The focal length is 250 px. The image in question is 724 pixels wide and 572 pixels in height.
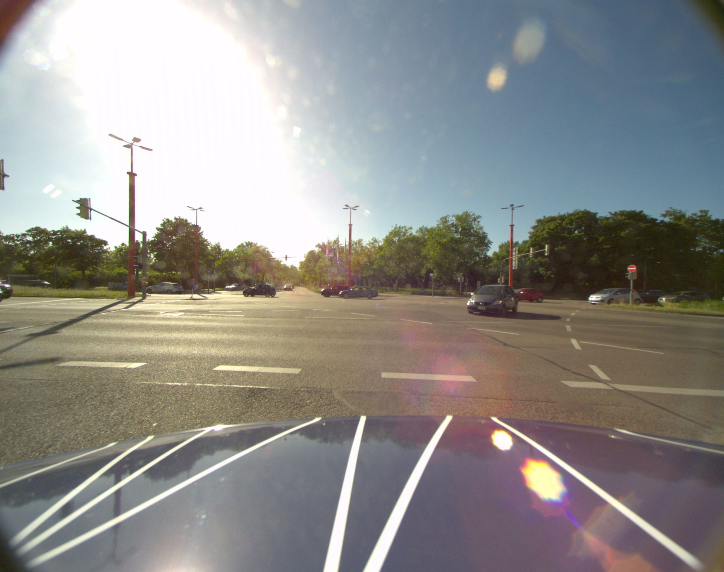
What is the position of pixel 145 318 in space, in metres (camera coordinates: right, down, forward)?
(-9.48, 1.29, 11.08)

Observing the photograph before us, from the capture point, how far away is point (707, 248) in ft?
131

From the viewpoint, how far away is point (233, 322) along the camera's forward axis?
1061 cm

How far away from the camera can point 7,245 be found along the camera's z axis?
5211 centimetres

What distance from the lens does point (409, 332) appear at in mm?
9266

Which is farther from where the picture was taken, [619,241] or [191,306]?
[619,241]

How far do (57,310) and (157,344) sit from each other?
11289 mm

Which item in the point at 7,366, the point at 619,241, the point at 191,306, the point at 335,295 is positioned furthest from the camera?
the point at 619,241

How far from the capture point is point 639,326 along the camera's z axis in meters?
11.4

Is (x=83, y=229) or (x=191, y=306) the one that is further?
(x=83, y=229)

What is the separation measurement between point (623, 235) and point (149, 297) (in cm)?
5660

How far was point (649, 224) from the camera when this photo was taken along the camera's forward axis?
3553cm

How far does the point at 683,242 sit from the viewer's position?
112 ft

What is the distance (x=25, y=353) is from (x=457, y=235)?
55.8 m

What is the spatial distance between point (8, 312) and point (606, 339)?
25.2 meters

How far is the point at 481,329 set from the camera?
1025 cm

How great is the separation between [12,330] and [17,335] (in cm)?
122

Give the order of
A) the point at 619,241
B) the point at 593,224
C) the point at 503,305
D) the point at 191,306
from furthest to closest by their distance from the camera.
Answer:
the point at 593,224 > the point at 619,241 > the point at 191,306 > the point at 503,305

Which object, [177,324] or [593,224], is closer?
[177,324]

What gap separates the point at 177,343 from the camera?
7003mm

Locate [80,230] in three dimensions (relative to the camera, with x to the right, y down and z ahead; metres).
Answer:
(-54.53, -11.24, 48.95)

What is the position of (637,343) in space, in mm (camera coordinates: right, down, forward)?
(8527, 1713, 7908)

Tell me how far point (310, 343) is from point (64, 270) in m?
72.4
